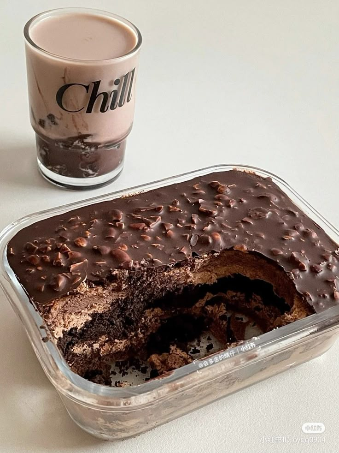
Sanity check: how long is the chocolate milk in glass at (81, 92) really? roughly 113 mm
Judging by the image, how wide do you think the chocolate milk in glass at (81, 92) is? roughly 66 mm
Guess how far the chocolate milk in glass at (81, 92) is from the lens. roughly 527 mm
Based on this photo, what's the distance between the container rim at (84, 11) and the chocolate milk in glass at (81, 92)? roughly 66 mm
